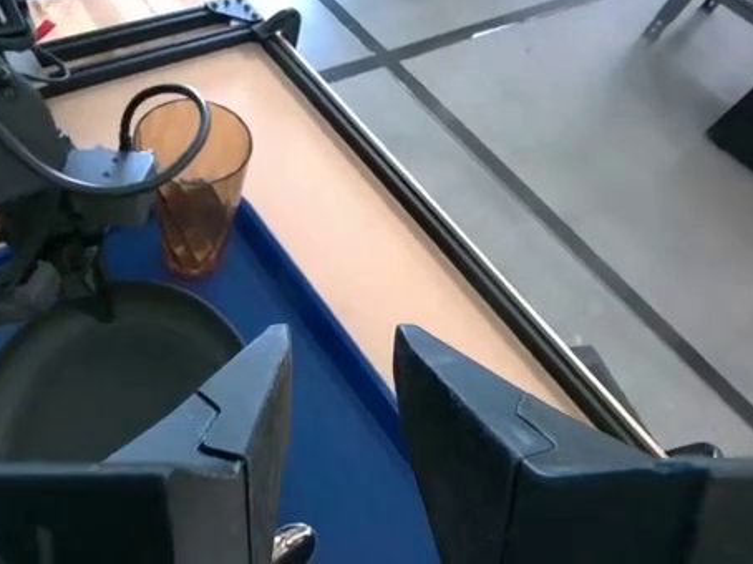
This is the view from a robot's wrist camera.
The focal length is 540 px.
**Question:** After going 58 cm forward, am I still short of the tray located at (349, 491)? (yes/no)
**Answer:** No

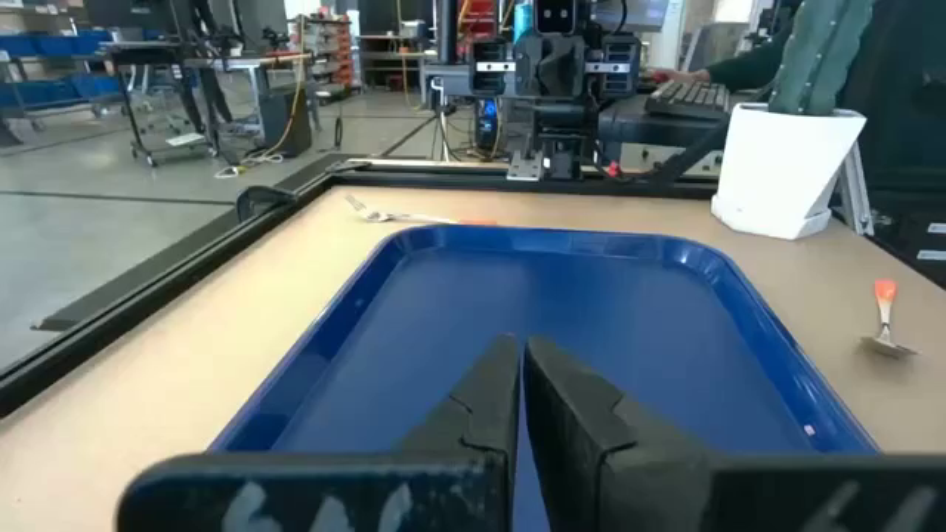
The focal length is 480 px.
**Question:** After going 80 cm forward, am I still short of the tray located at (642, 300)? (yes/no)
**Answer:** No

